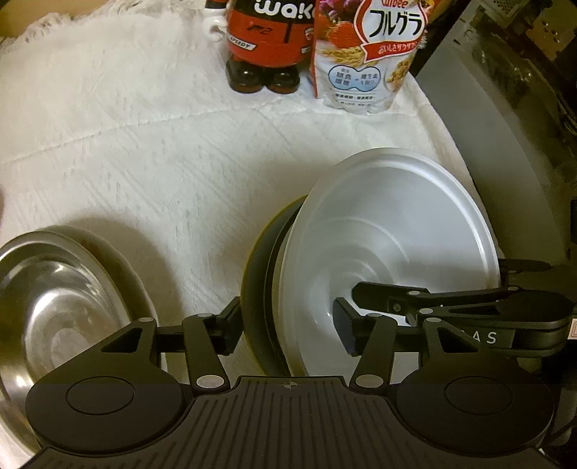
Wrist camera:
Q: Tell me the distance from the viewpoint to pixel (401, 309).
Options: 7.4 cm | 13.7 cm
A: 13.7 cm
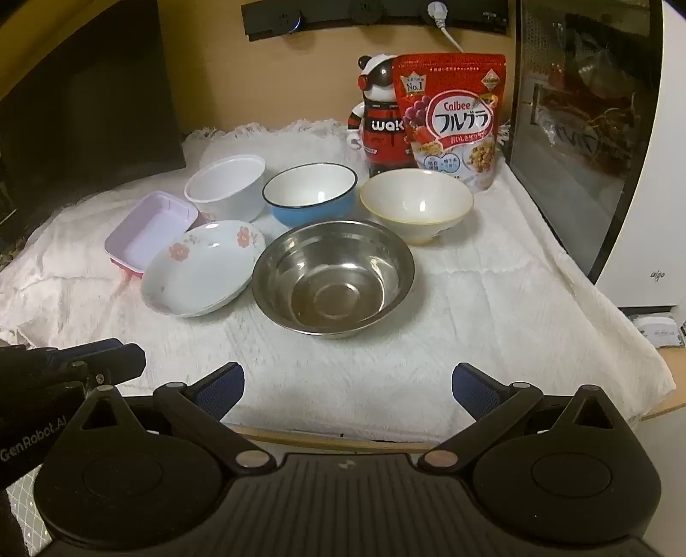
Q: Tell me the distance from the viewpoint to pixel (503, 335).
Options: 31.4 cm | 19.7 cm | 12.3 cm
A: 31.4 cm
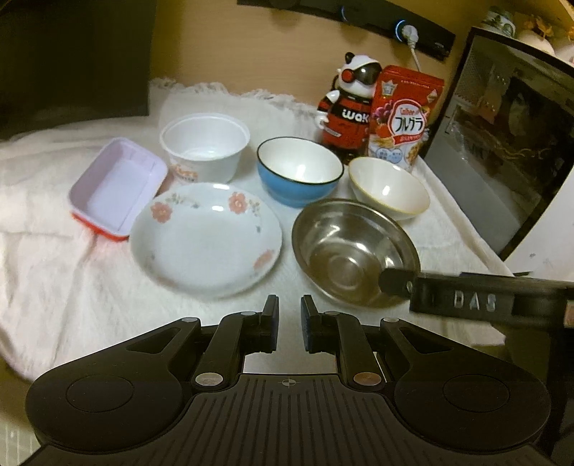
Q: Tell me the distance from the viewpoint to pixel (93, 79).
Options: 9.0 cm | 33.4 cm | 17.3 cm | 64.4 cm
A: 33.4 cm
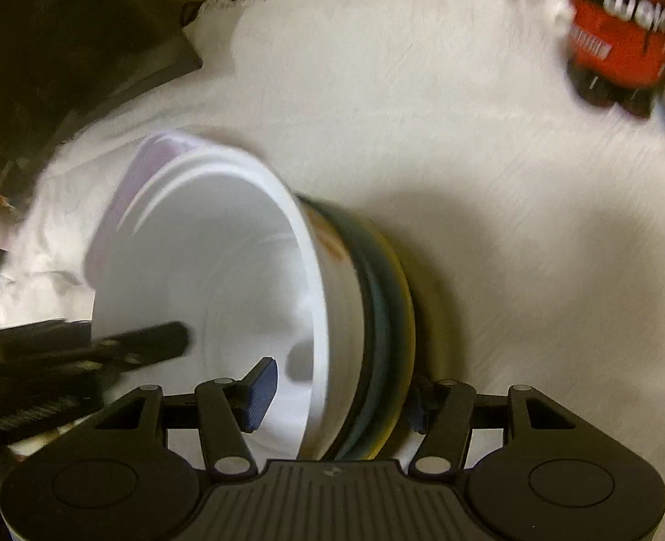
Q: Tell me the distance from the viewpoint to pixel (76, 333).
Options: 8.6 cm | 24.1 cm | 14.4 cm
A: 14.4 cm
